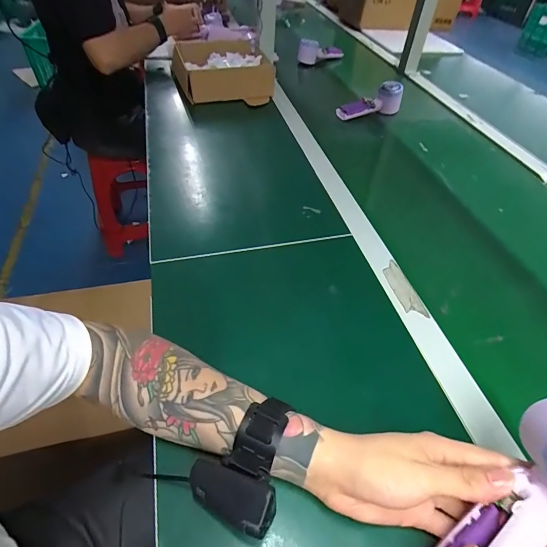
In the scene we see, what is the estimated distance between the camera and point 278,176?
2.264ft

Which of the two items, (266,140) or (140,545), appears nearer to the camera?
(140,545)

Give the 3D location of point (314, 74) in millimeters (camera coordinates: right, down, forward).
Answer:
(119, -581, 1036)

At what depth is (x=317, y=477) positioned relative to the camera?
0.278 metres

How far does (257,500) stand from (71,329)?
7.95 inches

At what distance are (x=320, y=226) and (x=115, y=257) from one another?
3.340ft

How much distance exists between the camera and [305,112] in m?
1.080

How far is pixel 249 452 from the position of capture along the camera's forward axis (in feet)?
0.945

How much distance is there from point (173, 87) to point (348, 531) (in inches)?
36.39

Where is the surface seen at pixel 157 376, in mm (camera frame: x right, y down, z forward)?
(-100, 89, 308)

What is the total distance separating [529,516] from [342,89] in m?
1.049

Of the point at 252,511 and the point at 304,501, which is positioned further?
the point at 304,501

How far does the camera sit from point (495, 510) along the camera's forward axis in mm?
253

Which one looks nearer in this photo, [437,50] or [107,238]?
[437,50]

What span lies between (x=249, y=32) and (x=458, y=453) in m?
1.091

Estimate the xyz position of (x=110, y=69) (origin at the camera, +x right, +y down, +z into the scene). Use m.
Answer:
(-0.418, -0.525, 0.916)

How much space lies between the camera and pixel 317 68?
102.5 cm

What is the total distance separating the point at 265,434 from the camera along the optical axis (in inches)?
11.19

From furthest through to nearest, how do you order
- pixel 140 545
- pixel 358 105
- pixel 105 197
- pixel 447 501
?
pixel 105 197 → pixel 358 105 → pixel 140 545 → pixel 447 501

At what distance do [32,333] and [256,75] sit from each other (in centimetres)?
75.1

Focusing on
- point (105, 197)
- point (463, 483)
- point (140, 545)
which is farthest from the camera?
point (105, 197)

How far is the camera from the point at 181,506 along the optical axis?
11.70 inches

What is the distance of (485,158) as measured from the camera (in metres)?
0.708
